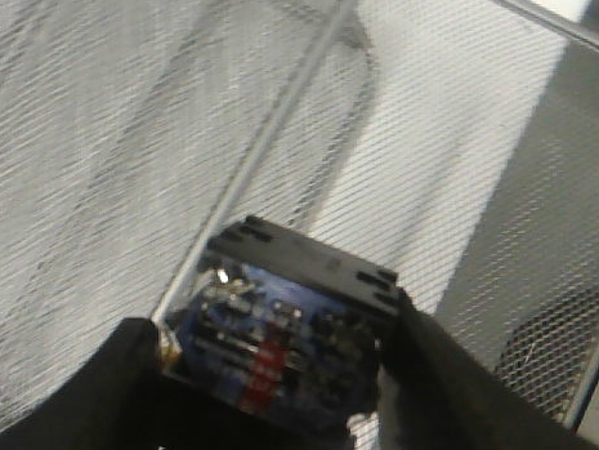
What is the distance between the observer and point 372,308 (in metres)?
0.110

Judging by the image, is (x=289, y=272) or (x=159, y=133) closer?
(x=289, y=272)

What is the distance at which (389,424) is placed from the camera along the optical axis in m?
0.114

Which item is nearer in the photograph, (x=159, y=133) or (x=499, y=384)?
(x=499, y=384)

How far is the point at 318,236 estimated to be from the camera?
338 mm

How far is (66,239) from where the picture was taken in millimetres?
329

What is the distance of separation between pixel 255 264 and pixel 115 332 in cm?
2.7

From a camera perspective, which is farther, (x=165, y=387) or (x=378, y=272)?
(x=378, y=272)

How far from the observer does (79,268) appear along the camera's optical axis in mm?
326

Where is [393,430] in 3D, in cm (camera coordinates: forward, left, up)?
(11.2, -1.6, -3.5)

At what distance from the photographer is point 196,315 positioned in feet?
0.359

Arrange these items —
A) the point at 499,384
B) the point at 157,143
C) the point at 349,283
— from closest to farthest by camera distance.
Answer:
the point at 499,384, the point at 349,283, the point at 157,143

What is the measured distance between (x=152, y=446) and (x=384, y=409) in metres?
0.042

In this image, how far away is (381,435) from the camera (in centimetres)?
11.9

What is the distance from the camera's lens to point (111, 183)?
0.336m

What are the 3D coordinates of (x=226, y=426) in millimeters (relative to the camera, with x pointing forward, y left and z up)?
(108, 13, -34)

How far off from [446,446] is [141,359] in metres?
0.049

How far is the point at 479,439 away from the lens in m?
0.080

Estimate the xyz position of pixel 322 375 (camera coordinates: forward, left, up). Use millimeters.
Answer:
(109, -4, -26)

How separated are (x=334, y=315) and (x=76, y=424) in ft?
0.150

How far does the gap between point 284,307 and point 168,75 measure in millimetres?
267

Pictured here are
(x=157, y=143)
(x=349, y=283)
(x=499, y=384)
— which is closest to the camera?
(x=499, y=384)
